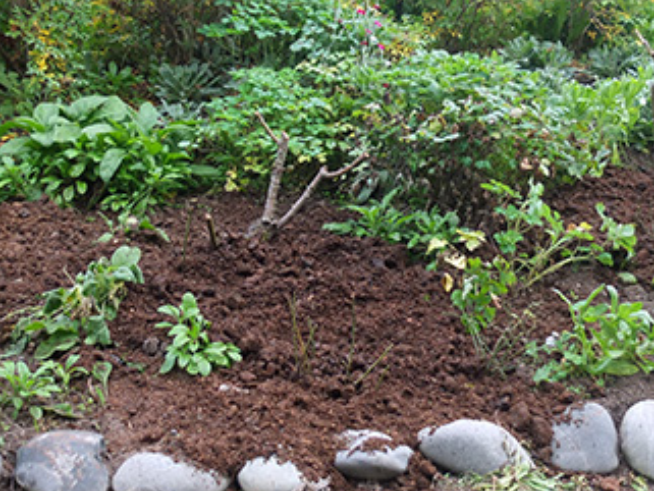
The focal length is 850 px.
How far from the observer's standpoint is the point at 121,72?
16.0ft

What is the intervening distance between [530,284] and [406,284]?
1.54ft

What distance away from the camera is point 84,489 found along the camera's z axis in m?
2.44

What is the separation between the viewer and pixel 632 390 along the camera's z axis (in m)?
3.03

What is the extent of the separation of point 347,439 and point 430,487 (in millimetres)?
285

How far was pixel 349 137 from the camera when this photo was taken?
386 centimetres

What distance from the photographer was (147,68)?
4.92 m

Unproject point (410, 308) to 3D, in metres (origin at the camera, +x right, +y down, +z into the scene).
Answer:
(0.32, 0.24, 3.29)

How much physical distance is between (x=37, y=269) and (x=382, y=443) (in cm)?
159

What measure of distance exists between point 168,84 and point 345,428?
256 centimetres

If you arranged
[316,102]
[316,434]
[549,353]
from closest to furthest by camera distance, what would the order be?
[316,434] < [549,353] < [316,102]

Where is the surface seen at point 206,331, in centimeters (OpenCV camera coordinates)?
(-44, 31, 307)

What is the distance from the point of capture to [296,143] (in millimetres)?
3641

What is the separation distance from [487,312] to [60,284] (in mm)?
1627

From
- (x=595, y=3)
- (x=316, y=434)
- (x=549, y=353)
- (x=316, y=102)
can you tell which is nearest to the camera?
(x=316, y=434)

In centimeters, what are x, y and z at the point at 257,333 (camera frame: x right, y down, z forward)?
(-25, 32, 310)

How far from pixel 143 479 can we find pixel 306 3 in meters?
3.06

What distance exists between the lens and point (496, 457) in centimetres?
264

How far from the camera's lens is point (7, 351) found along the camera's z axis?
9.75 ft

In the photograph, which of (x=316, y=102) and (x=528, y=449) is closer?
(x=528, y=449)

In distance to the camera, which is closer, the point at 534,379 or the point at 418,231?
the point at 534,379

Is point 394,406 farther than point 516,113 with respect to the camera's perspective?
No

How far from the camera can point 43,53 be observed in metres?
4.22
